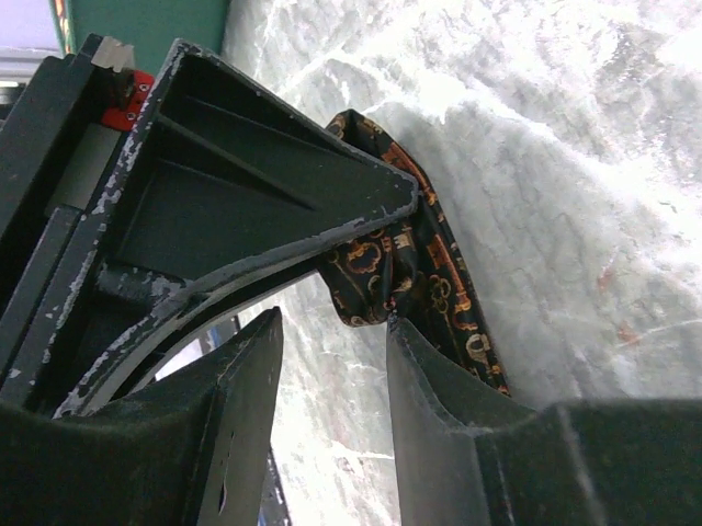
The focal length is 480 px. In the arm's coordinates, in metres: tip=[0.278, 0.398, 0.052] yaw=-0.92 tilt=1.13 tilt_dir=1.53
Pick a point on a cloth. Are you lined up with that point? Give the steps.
Cloth: at (395, 274)
Spot straight below the gripper: (362, 313)
Error right in the image ≈ 0.005 m
Error up in the image ≈ 0.013 m
Image right, in the arm's axes = (cos(yaw), sin(yaw)) = (cos(-0.92), sin(-0.92)) = (0.606, -0.796)
Image up, in the arm's axes = (-sin(yaw), cos(yaw)) = (0.796, 0.606)
Move = error right * image right + error up * image up = 0.005 * (0.606, -0.796) + 0.013 * (0.796, 0.606) = (0.013, 0.004) m
New position = tip + move = (0.278, 0.398) + (0.013, 0.004) = (0.291, 0.402) m
Length of the move = sqrt(0.013^2 + 0.004^2) = 0.014 m
Lined up (within 0.02 m)? 0.014 < 0.02, so yes
